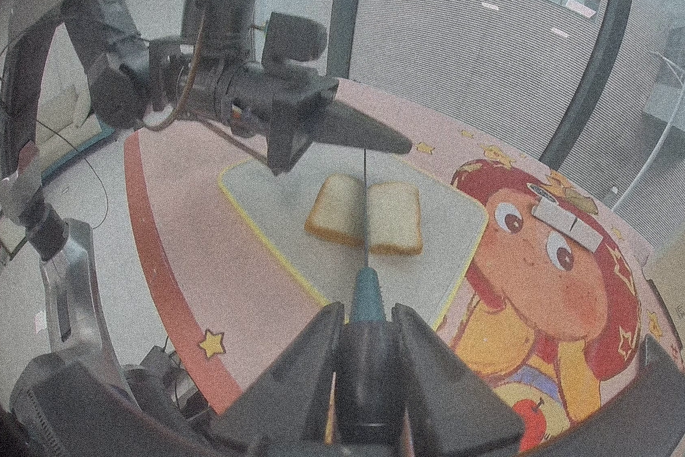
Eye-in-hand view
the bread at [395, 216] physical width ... 5 centimetres
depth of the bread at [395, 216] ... 18 centimetres
